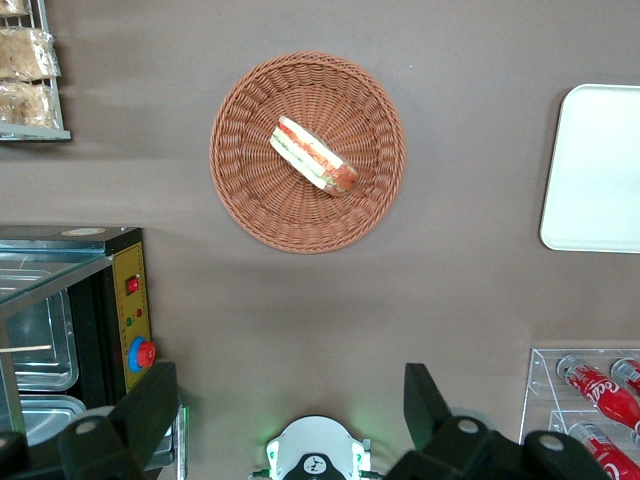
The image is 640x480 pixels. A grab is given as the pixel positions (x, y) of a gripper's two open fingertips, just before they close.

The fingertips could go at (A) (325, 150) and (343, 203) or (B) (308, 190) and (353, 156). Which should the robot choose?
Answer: B

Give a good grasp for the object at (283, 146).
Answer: [[304, 191], [345, 144]]

